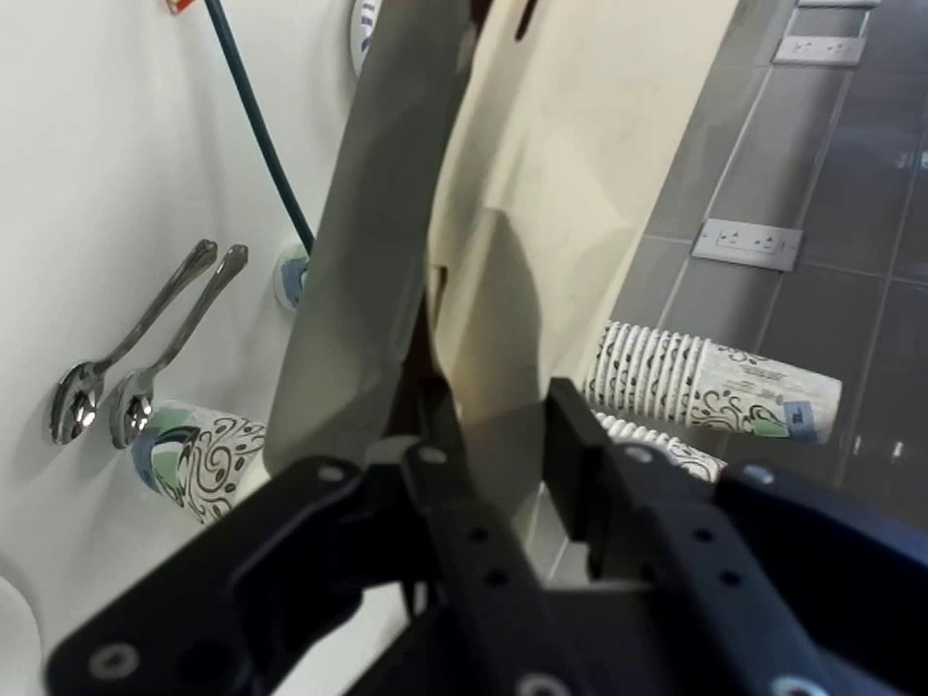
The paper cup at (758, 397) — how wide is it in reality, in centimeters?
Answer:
~6.9 centimeters
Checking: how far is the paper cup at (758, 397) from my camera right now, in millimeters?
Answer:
~630 millimeters
